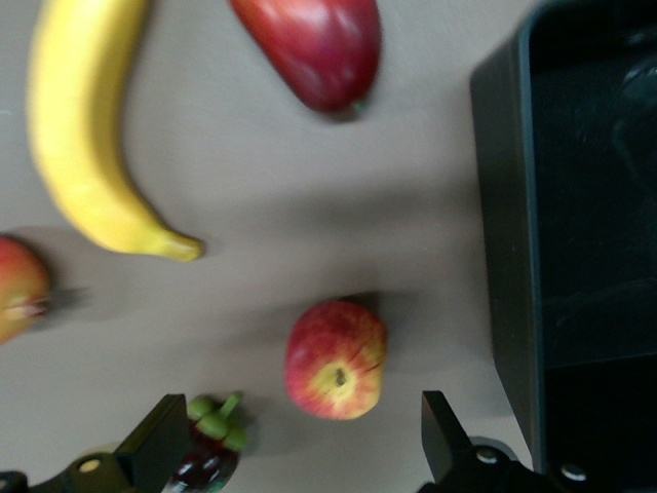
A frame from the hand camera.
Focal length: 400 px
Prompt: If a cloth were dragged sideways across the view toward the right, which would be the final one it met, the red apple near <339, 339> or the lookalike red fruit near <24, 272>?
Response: The red apple

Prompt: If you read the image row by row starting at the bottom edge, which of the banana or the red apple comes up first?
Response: The red apple

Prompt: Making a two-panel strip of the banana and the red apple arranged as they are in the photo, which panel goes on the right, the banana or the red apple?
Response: The red apple

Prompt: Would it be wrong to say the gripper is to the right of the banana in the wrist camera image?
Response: No

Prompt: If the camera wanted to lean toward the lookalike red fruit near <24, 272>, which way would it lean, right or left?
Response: Left

